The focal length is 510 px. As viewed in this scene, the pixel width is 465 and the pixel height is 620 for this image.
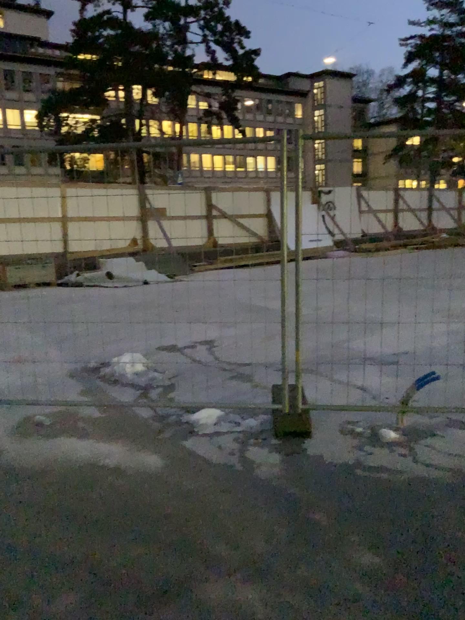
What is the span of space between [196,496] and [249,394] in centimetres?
144

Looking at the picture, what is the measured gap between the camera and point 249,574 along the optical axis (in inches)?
84.6

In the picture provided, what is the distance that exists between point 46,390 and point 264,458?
2.04m

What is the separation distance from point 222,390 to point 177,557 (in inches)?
78.4

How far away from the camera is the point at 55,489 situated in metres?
2.83

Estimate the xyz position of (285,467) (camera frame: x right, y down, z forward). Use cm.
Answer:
(32, 96, 301)

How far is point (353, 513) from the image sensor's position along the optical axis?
8.34 feet

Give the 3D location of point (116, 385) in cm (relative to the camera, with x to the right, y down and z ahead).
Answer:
(-99, 70, 439)

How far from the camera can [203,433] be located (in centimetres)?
348

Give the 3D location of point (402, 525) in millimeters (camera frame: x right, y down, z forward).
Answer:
(810, 1056, 2436)

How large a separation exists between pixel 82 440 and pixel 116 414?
45cm

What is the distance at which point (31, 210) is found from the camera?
360 cm

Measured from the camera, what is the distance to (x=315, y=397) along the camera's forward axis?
4.11 metres

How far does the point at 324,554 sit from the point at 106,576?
0.94m

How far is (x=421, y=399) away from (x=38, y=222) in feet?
10.1

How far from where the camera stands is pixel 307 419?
11.7ft

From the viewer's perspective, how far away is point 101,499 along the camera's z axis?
2.72 meters

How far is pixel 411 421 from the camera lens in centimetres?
354
